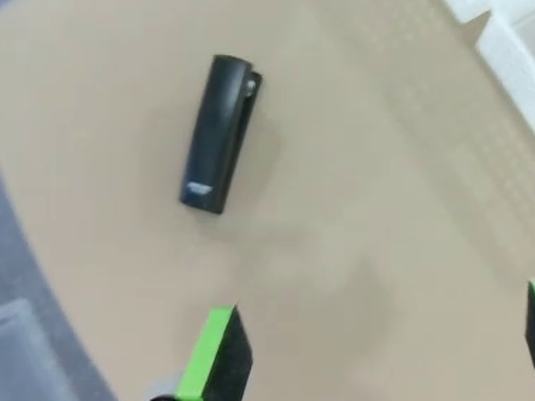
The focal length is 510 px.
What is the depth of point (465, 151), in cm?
42.6
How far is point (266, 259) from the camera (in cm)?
39.5
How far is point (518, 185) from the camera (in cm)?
42.6
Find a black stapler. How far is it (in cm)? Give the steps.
Position in the image: (233, 82)
Endpoints: (196, 208), (240, 59)
Apparent size = √((240 - 196)² + (208 - 59)²) = 155 px
Actual size ≈ 11.3 cm
Depth = focal length × actual size / apparent size = 510 × 11.3 / 155 = 37.2 cm
